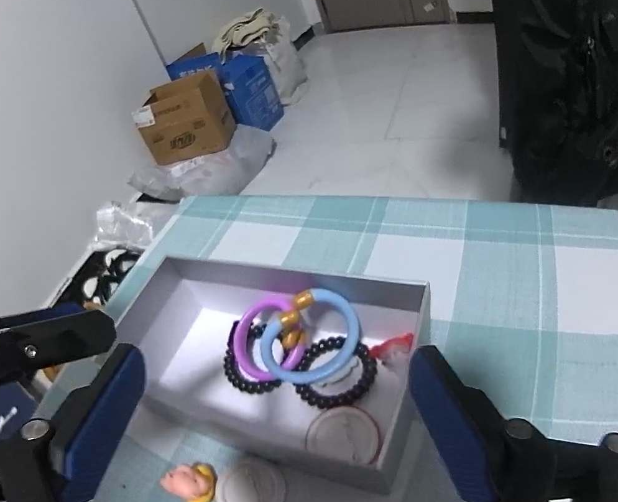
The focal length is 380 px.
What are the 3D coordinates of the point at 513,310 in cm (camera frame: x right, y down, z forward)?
(13.6, 3.9, 22.6)

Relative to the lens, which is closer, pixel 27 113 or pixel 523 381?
pixel 523 381

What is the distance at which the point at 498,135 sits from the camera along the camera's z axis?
106.4cm

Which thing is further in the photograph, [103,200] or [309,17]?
[309,17]

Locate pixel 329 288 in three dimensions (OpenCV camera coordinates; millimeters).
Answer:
(12, 21, 219)

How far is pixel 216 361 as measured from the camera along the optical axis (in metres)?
0.26

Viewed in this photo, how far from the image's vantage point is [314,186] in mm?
1119

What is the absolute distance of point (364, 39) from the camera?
79.52 inches

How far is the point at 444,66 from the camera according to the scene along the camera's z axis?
1517 mm

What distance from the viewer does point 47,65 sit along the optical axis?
2.696 ft

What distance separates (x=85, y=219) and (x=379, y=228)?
1.04 metres

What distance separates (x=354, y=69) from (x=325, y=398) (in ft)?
5.86

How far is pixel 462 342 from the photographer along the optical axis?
223 mm

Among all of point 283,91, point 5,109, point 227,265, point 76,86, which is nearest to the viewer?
point 227,265

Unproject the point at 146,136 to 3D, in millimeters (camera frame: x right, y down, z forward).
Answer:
(-519, -369, 1117)

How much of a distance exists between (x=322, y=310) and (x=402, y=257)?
8.6cm

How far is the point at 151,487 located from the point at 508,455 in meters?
0.22

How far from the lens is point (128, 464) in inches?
8.33

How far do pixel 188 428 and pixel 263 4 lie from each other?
2.12m

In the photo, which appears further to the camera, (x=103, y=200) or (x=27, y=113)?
(x=103, y=200)

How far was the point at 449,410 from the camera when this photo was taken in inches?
3.27

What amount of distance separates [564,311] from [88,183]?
1203 mm

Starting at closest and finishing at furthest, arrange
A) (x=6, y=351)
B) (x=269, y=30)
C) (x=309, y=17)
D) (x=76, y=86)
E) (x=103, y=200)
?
(x=6, y=351) → (x=76, y=86) → (x=103, y=200) → (x=269, y=30) → (x=309, y=17)
